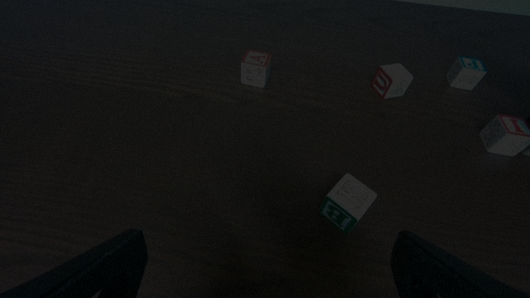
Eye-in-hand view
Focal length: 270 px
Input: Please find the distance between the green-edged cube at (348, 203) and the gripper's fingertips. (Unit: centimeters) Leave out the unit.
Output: 12.5
